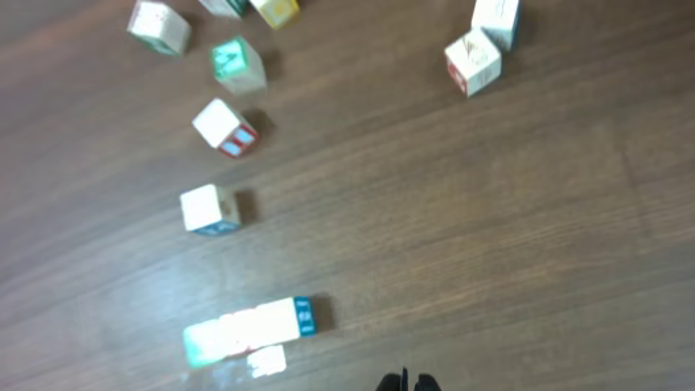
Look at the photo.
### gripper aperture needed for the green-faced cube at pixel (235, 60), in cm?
3.9 centimetres

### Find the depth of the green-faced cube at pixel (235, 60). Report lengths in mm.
341 millimetres

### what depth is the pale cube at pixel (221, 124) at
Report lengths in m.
0.335 metres

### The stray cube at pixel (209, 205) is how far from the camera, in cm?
32.8 centimetres

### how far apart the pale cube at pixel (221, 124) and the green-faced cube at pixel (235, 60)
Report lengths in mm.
55 millimetres

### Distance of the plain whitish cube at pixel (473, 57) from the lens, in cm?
30.6 centimetres

